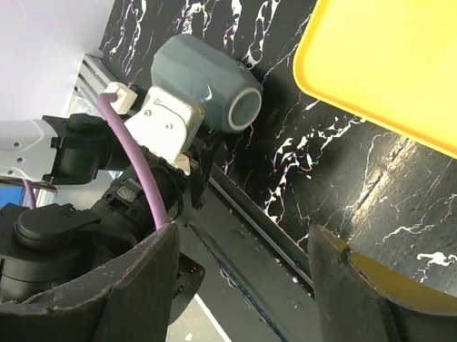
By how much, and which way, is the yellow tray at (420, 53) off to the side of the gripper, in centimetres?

right: 14.3

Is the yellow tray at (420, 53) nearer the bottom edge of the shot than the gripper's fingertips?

no

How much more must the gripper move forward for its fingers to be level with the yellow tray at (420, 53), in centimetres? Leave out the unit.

18.3

